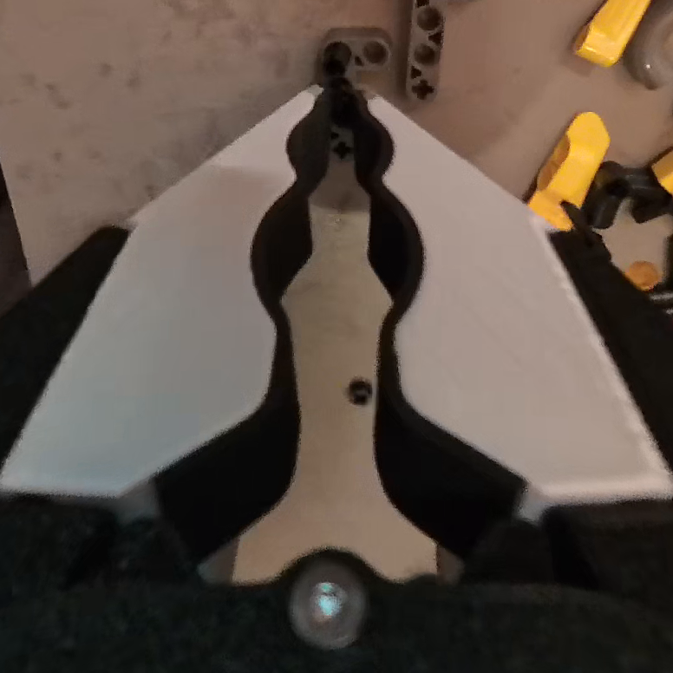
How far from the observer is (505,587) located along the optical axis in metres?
0.060

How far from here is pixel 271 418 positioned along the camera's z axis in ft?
0.248

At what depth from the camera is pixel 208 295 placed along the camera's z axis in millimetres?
87

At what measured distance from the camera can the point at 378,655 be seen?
5.7 centimetres

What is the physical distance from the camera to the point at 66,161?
0.583 feet
